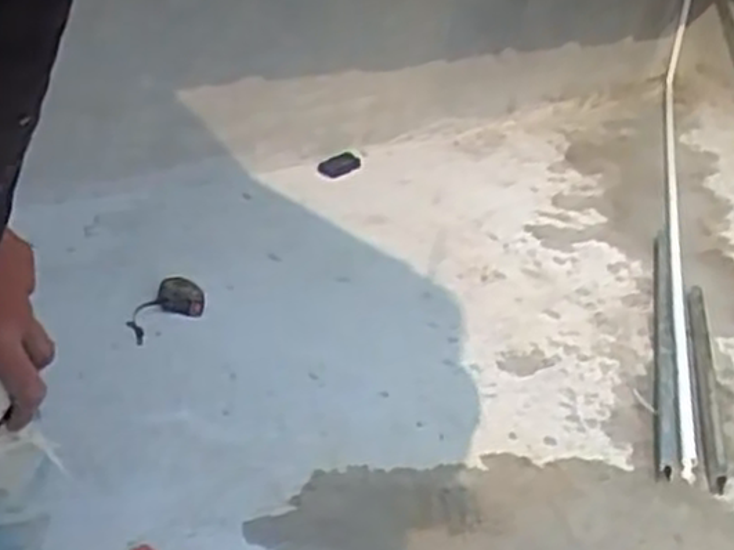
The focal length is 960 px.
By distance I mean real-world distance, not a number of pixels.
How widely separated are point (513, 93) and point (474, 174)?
1.117ft

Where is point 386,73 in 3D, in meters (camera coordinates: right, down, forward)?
(0.044, -0.459, 2.198)

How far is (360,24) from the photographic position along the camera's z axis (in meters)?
2.066

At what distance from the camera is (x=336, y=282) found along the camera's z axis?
1747 millimetres

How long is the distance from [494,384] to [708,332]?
0.445 m

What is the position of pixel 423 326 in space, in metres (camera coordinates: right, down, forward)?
(0.098, 0.089, 1.660)

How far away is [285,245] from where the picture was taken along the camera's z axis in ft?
5.957

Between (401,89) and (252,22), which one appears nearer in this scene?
(252,22)

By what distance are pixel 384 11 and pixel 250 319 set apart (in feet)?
2.821

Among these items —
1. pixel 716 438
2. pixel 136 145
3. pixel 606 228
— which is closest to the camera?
pixel 716 438

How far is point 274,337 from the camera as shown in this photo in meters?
1.567

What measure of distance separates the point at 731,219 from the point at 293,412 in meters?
1.294

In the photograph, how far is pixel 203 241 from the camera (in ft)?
5.772

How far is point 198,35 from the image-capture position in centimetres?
191.7

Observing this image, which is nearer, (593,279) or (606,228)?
(593,279)

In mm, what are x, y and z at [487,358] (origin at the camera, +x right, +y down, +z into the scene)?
(198, 137, 1577)

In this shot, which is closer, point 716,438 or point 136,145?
point 716,438

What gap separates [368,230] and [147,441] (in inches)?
30.82

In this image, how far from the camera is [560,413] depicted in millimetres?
1466

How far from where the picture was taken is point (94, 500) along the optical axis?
1182 millimetres

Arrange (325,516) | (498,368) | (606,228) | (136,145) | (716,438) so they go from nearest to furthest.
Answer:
(325,516) < (716,438) < (498,368) < (136,145) < (606,228)

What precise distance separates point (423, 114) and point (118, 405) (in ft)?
4.089

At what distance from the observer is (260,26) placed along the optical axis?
1.947 m
